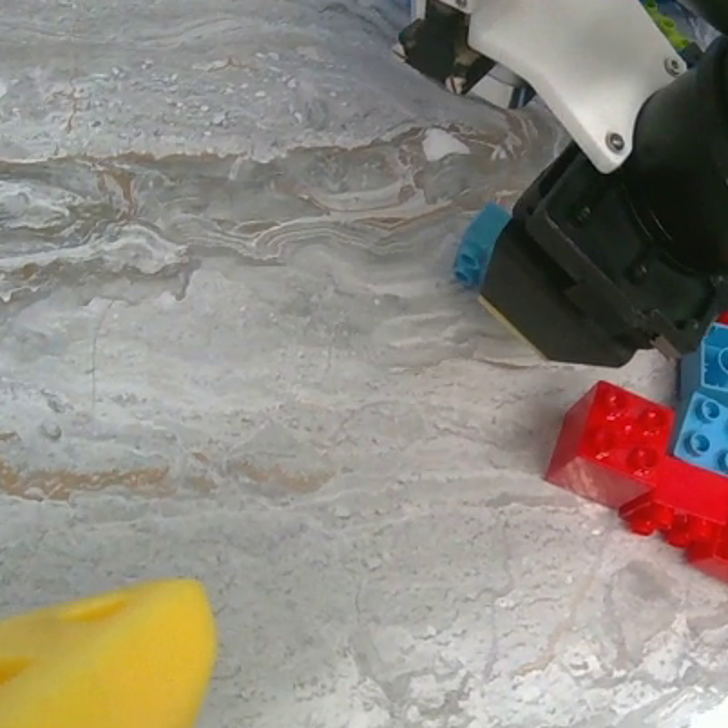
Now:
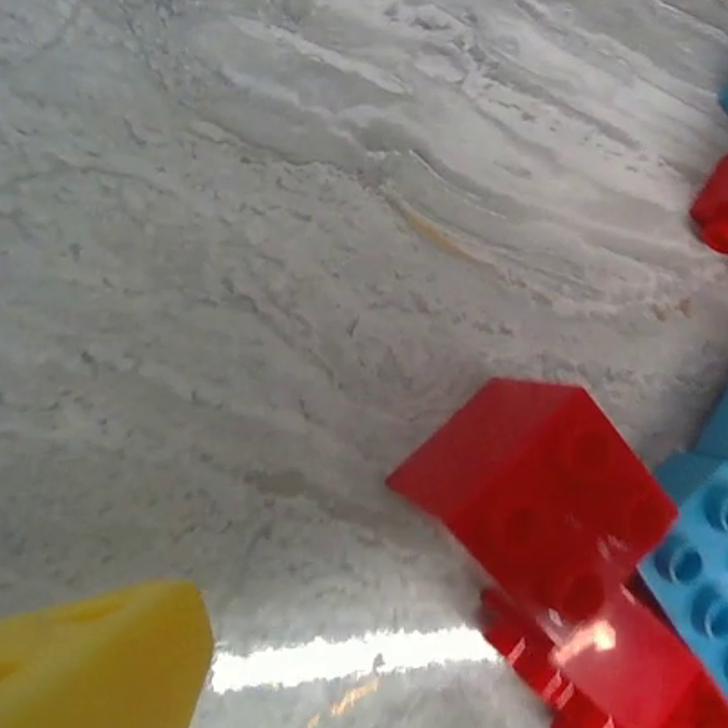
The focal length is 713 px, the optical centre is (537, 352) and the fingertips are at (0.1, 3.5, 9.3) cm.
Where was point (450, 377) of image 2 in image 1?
[547, 421]
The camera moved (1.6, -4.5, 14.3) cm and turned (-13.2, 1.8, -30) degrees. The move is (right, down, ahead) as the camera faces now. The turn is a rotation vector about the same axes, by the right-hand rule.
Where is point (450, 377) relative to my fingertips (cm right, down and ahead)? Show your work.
Same point in image 1: (547, 421)
Lens distortion: small
Without the rotation = (547, 421) rotated by (13.2, -1.8, 30) degrees = (532, 253)
Shift in y = 253 - 377 = -124 px
Pixels from centre = 253 - 352 = -99 px
Depth = (focal length · move down - pixels from centre · move ahead) / shift = (713 · (-4.5) - (-99) · 14.3) / (-124) = (-3208.5 - (-1415.7)) / (-124) = -1792.8 / (-124) = 14.5 cm
Right of the camera = (x - centre x) · depth / focal length = (450 - 537) · 14.5 / 713 = -1.8 cm
Down from the camera = (y - centre y) · depth / focal length = (377 - 352) · 14.5 / 713 = 0.5 cm
From the fingertips = (right, down, depth) - fingertips = (-1.8, 0.5, 14.5) - (0.1, 3.5, 9.3) = (-1.9, -3.0, 5.2) cm
Between the fingers? no
